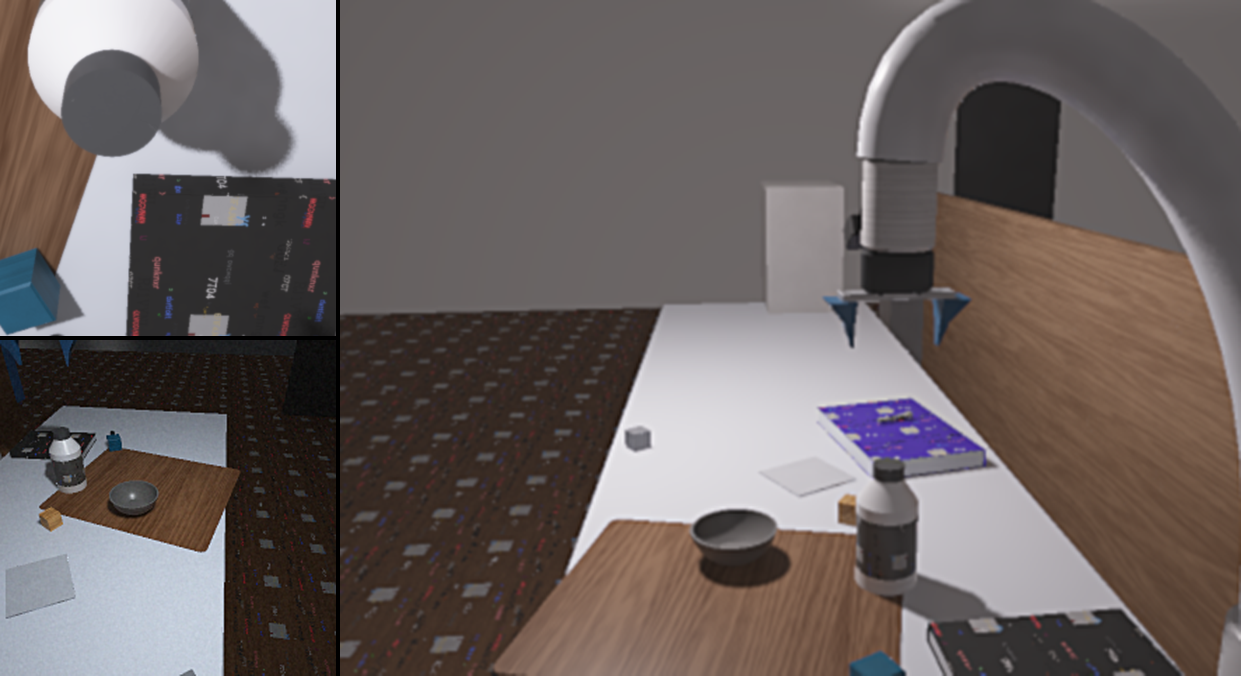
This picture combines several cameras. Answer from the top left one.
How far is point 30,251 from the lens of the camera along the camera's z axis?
1.276 feet

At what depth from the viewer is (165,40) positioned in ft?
0.75

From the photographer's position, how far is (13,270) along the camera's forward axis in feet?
1.25

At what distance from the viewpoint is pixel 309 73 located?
34.2 cm

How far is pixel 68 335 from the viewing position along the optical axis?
0.43 metres
